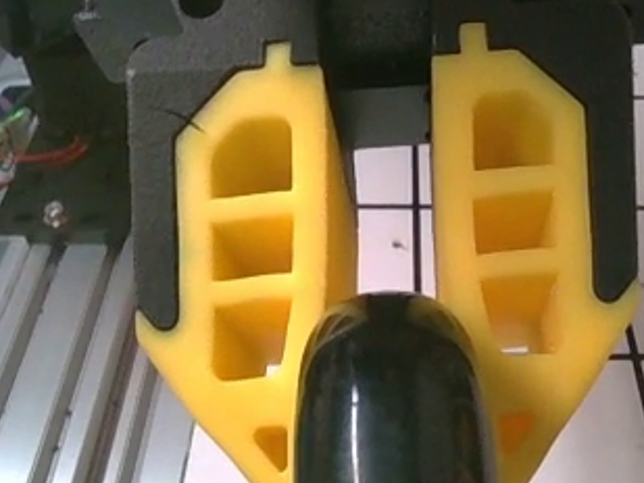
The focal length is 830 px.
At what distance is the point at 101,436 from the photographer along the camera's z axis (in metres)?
0.362

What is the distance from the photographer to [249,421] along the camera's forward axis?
0.352 feet

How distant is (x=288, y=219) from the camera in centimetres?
10.9

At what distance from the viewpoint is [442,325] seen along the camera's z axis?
0.084 m

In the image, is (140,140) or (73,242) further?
(73,242)

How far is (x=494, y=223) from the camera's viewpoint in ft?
0.362

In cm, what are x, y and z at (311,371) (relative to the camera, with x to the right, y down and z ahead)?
(-0.1, 1.3, 8.4)

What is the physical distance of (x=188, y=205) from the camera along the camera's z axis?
11.0 centimetres

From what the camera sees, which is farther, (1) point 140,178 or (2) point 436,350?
(1) point 140,178

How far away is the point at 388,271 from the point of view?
1.362 ft

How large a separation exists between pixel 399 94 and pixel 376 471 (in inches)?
3.26

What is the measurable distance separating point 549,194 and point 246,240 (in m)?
0.041

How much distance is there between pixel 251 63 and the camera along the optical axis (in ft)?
0.364

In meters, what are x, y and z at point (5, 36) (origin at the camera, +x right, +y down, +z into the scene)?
(-0.155, -0.100, 0.419)

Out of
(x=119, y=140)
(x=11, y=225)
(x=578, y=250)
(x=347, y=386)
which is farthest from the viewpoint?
(x=119, y=140)

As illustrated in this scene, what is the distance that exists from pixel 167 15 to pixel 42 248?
336mm

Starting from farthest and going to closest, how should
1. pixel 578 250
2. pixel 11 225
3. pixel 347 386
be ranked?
1. pixel 11 225
2. pixel 578 250
3. pixel 347 386

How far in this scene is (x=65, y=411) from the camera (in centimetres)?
37.5

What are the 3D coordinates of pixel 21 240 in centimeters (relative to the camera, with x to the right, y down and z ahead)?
(-15.6, 0.0, 44.3)

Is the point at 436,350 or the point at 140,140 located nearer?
the point at 436,350

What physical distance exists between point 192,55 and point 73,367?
306 millimetres

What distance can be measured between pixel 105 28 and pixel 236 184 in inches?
1.50
